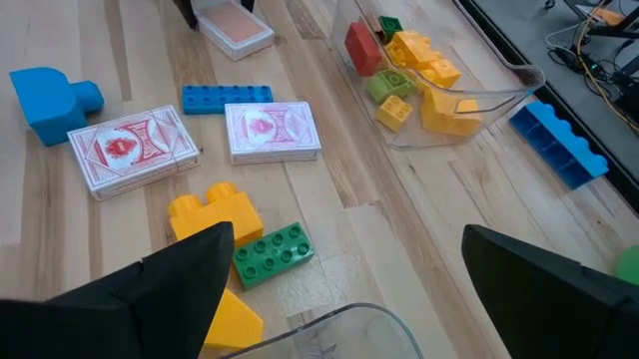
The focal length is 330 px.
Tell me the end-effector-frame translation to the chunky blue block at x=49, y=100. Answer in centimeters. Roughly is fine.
Left 24 centimeters, then up 2 centimeters, then forward 19 centimeters
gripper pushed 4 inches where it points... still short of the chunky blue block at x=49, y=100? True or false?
True
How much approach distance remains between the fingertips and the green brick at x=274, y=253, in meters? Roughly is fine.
0.14 meters
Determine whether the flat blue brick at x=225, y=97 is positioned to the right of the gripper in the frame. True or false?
False
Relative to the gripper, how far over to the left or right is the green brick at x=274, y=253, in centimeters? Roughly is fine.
Left 5 centimeters
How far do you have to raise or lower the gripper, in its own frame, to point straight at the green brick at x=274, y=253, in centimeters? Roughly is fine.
Down 10 centimeters
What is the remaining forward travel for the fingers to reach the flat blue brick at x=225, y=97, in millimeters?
268 millimeters
